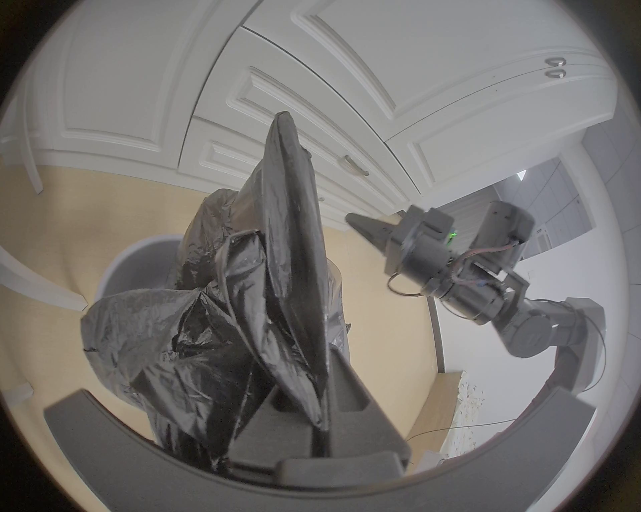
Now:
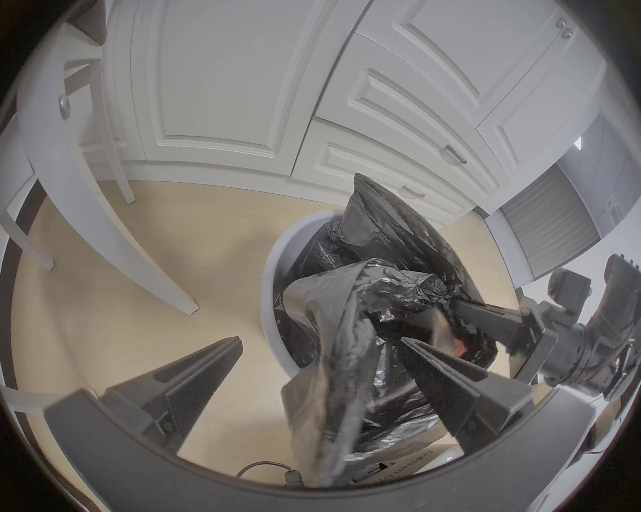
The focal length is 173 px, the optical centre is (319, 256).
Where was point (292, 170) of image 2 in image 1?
[178, 164]
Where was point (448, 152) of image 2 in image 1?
[346, 162]
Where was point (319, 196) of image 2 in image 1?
[211, 189]
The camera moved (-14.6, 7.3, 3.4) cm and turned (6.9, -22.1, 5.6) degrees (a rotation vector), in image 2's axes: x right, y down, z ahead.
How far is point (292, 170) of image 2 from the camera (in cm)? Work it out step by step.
In image 1: (178, 164)
Lens distortion: too large to triangulate
Depth: about 43.3 cm
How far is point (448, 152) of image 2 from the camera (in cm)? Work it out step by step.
In image 1: (346, 162)
Lens distortion: too large to triangulate
Depth: about 36.5 cm
